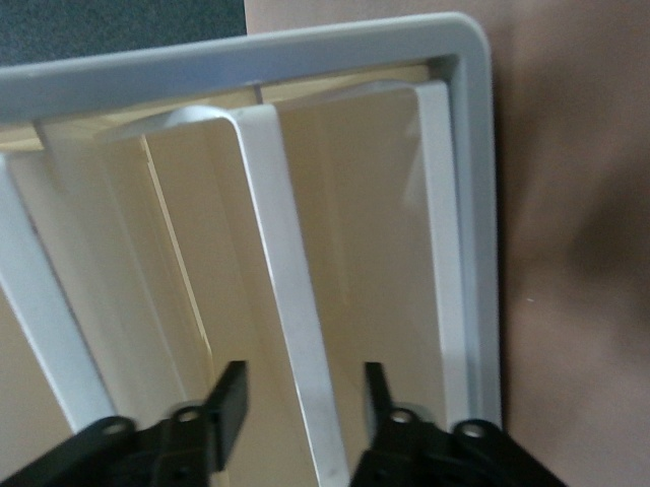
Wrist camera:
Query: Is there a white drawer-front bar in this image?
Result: yes
